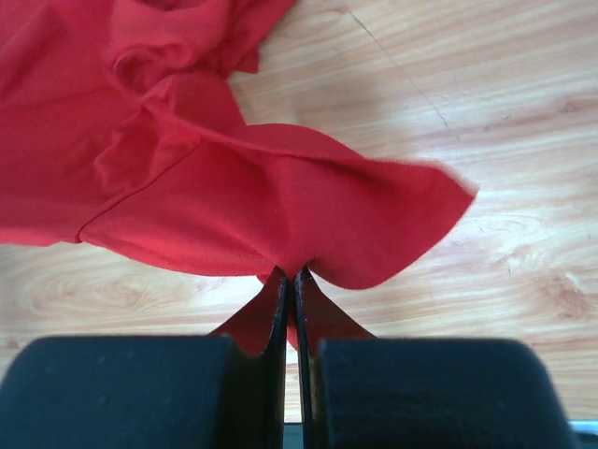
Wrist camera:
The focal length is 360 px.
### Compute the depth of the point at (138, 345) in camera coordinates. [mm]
34 mm.

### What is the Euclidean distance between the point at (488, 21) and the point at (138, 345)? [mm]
306 mm.

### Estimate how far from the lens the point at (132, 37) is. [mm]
281 mm.

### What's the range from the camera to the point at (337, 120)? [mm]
291 mm.

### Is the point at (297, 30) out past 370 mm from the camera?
No.

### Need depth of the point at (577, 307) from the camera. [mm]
283 mm.

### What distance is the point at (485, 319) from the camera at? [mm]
302 mm.

